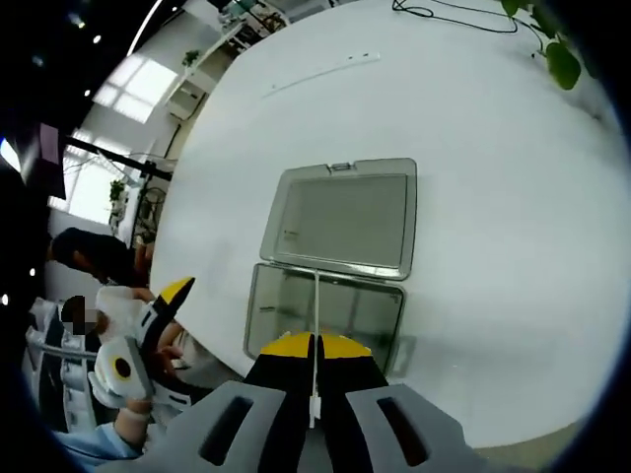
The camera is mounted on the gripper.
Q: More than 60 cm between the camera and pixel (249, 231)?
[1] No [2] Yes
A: [1]
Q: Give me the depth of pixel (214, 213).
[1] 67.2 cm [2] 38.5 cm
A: [2]
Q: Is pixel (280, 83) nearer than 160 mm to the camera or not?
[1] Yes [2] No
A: [2]
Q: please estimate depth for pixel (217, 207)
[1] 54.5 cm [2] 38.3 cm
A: [2]
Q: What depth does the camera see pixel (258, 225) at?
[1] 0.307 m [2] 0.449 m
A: [1]
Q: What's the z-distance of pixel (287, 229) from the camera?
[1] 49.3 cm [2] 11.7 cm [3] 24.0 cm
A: [3]
